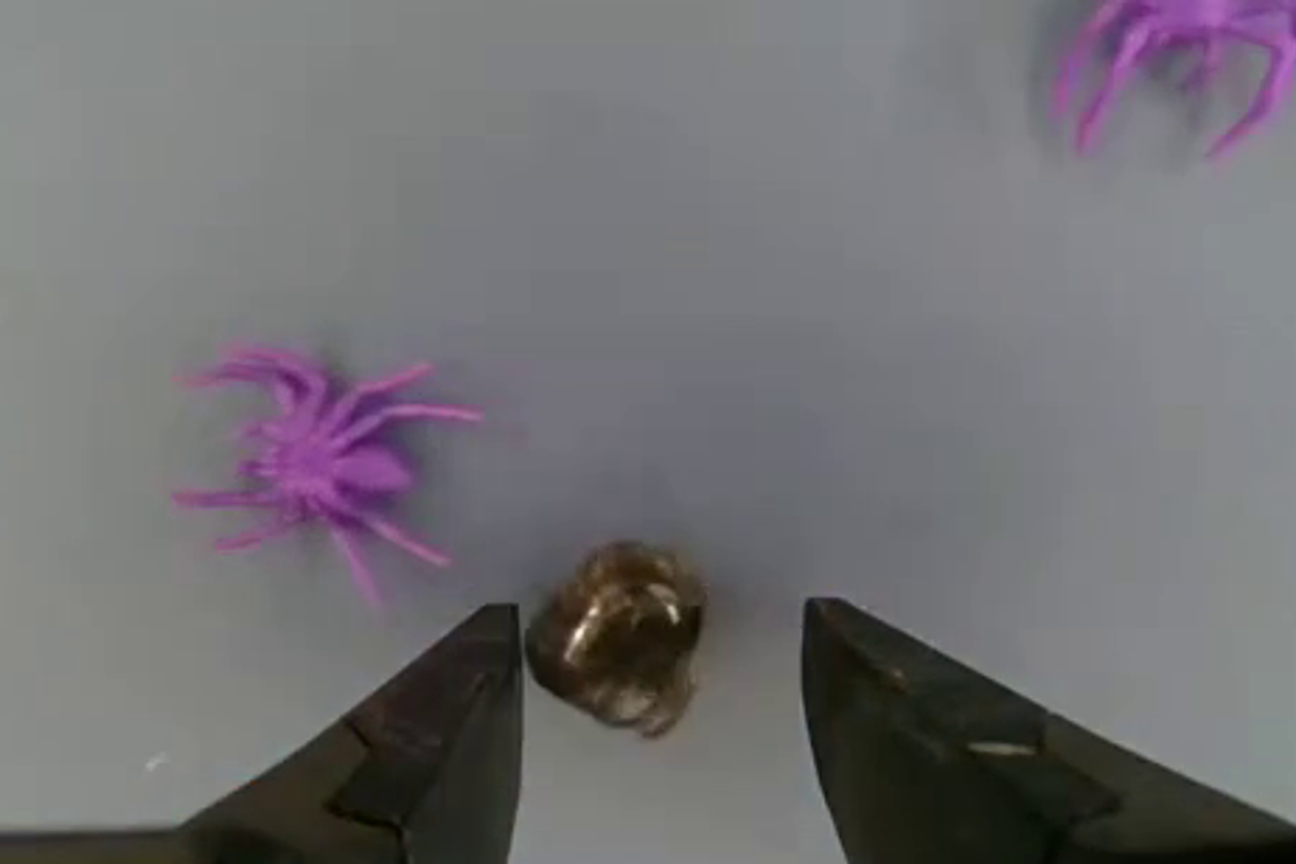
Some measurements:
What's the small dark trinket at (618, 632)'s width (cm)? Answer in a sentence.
For the small dark trinket at (618, 632), the width is 1.8 cm.

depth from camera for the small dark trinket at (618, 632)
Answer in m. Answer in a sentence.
The small dark trinket at (618, 632) has a depth from the camera of 0.103 m.

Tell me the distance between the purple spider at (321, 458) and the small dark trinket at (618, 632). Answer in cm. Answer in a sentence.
A straight line from the purple spider at (321, 458) to the small dark trinket at (618, 632) would be 3.9 cm long.

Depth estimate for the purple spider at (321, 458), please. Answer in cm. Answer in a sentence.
The estimated depth of the purple spider at (321, 458) from the camera is 10.2 cm.

